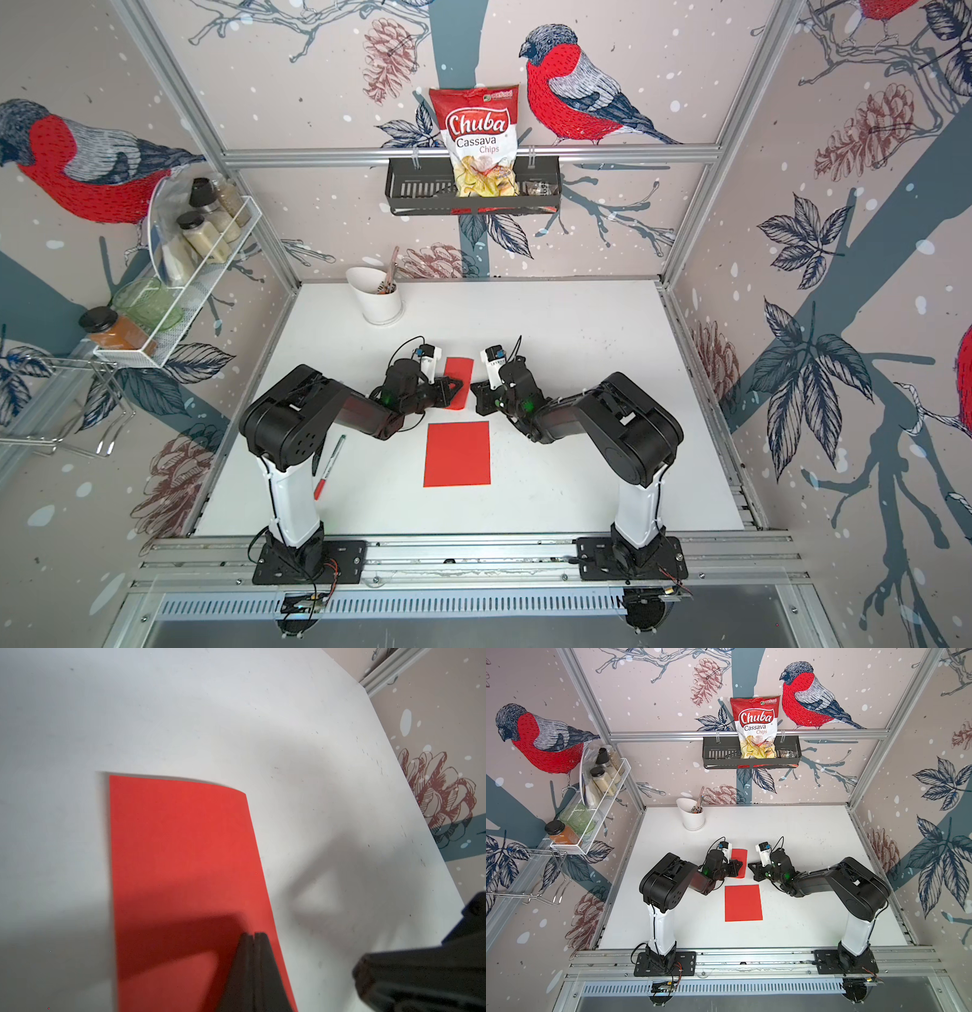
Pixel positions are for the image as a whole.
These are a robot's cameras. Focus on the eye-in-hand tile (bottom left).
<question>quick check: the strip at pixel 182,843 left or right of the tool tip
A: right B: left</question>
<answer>B</answer>
